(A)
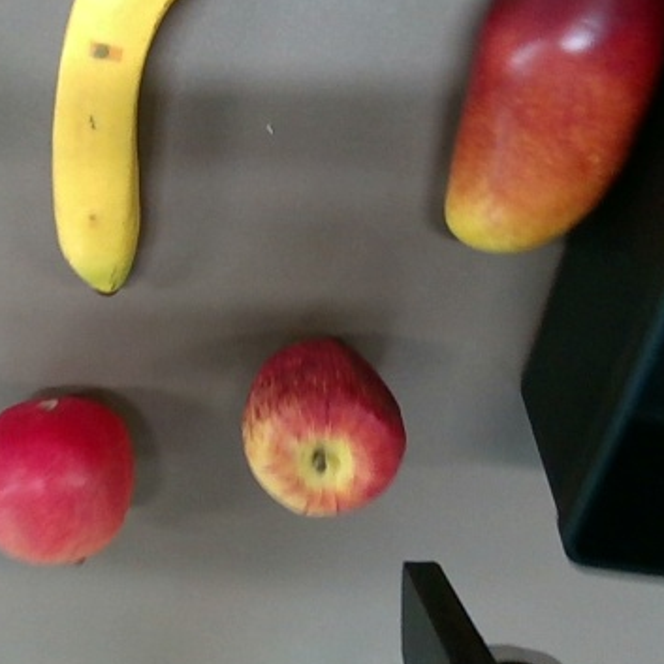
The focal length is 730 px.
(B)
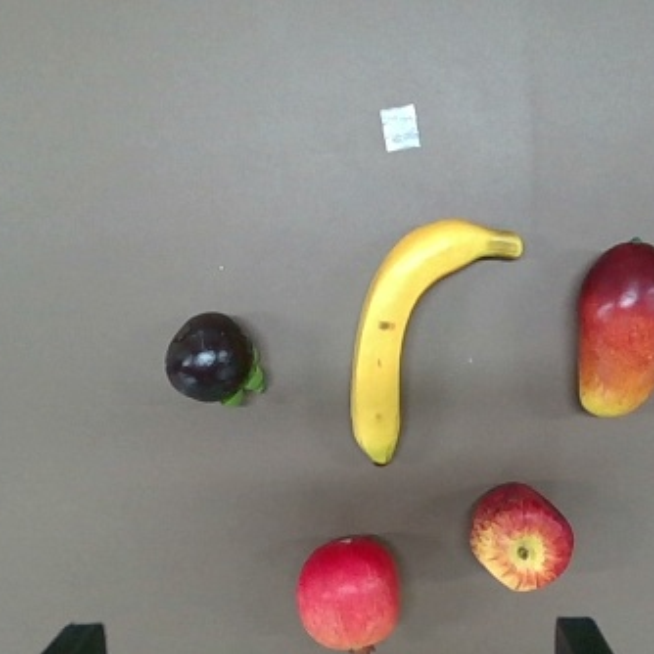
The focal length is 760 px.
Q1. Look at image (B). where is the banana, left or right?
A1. Right

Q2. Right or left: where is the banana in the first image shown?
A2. Left

